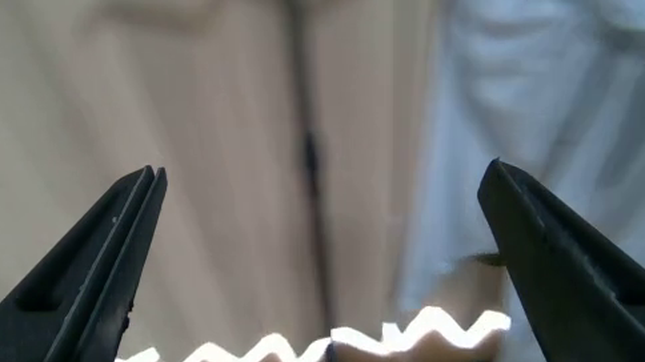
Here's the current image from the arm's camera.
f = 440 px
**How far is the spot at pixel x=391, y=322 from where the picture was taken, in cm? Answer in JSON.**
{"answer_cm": 116.2}

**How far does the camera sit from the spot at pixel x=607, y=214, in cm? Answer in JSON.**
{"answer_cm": 72.5}

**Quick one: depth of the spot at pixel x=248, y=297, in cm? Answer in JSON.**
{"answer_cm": 109.6}

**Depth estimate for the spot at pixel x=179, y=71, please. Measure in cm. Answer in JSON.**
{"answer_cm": 67.1}

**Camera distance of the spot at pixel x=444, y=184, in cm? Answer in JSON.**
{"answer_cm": 81.2}

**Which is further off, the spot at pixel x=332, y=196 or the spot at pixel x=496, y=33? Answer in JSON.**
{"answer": "spot at pixel x=332, y=196"}

